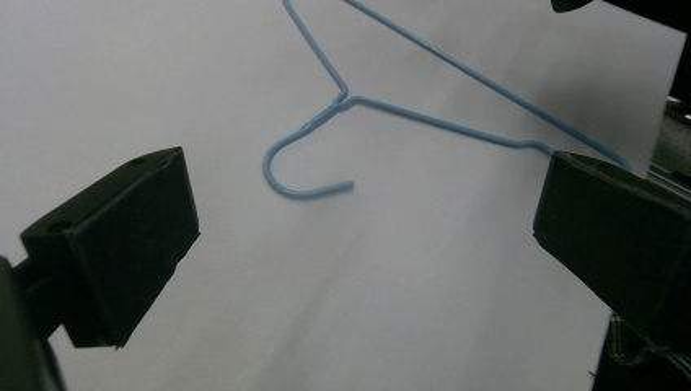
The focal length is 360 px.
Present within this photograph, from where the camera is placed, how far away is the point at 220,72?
0.890 feet

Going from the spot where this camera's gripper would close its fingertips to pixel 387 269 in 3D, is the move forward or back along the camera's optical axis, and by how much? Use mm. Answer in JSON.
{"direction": "forward", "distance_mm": 98}

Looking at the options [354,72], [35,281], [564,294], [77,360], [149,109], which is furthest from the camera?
[354,72]

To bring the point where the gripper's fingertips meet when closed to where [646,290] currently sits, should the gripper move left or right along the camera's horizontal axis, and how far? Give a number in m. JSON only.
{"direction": "right", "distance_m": 0.051}

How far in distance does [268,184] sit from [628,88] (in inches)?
13.28

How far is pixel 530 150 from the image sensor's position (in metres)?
0.270

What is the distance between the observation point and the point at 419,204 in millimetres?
232

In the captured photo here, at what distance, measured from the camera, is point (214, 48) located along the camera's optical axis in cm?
28.5

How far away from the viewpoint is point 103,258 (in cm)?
6.0

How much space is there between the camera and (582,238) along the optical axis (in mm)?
78

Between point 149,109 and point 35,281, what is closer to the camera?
point 35,281

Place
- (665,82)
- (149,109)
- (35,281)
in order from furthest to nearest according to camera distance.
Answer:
(665,82) → (149,109) → (35,281)

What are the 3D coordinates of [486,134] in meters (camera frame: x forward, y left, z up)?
(0.268, -0.107, 0.047)

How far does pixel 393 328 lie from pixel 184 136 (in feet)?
0.592

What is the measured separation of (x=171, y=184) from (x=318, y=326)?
12.9 cm

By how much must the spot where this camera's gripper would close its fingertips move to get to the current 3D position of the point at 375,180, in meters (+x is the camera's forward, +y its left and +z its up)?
(0.130, -0.015, 0.006)

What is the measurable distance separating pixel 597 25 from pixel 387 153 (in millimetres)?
305

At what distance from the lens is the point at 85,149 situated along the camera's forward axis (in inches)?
8.78

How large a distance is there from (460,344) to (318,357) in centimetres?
7.6

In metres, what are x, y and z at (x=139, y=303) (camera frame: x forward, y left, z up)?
(0.069, 0.041, -0.021)

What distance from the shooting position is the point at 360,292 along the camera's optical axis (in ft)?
0.647

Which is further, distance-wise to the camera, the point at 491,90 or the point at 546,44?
the point at 546,44

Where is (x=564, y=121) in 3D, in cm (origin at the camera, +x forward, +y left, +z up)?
(29.1, -18.1, 6.2)

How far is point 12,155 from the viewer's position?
0.703 ft

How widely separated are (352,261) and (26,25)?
310mm

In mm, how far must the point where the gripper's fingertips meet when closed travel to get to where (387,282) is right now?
110

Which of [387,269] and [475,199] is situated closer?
[387,269]
